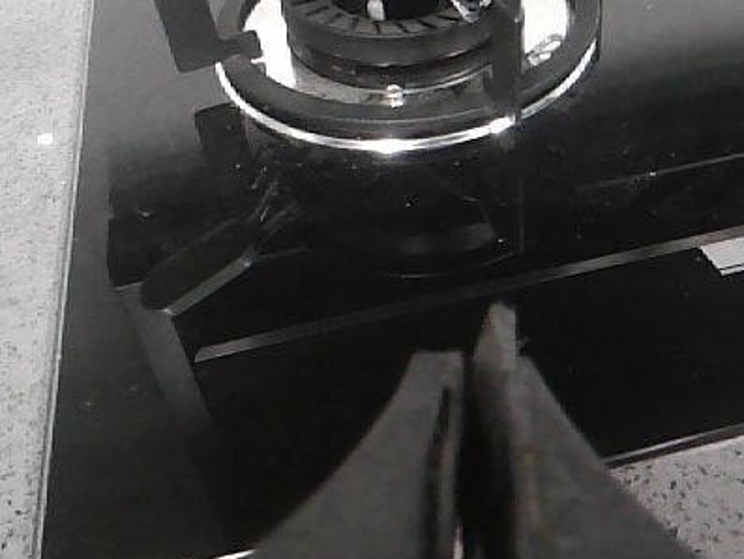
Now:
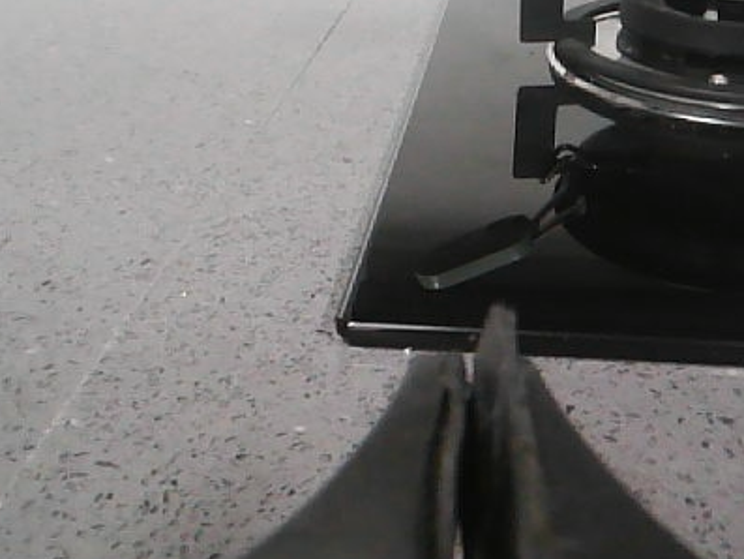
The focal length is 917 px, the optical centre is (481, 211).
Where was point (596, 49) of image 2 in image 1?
[266, 59]
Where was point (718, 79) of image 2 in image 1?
[392, 91]
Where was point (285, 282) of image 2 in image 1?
out of view
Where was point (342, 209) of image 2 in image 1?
[18, 386]
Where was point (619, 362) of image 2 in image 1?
hidden
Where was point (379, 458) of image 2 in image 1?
on the gripper
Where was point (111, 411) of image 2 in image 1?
out of view
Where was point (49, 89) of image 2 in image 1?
out of view
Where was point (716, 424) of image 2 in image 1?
out of view
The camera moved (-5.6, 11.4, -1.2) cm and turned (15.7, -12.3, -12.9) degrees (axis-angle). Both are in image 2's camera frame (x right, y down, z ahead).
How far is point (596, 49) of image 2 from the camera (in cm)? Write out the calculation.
Match in image 1: (266, 59)
Lens distortion: small
With the camera's turn undone = (266, 59) rotated by (-15.7, 12.3, 12.9) degrees = (477, 291)
Parallax in y = 291 - 49 = 242 px
Pixels from centre = 291 - 211 = 80 px
Depth = (focal length * move down - pixels from centre * move ahead) / parallax = (917 * 11.4 - 80 * (-1.2)) / 242 = (10453.8 - (-96)) / 242 = 10549.8 / 242 = 43.6 cm
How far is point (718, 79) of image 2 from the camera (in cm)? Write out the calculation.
Match in image 1: (392, 91)
Lens distortion: small
With the camera's turn undone = (392, 91) rotated by (-15.7, 12.3, 12.9) degrees = (590, 348)
Parallax in y = 348 - 79 = 269 px
Pixels from centre = 348 - 211 = 137 px
Depth = (focal length * move down - pixels from centre * move ahead) / parallax = (917 * 11.4 - 137 * (-1.2)) / 269 = (10453.8 - (-164.4)) / 269 = 10618.2 / 269 = 39.5 cm
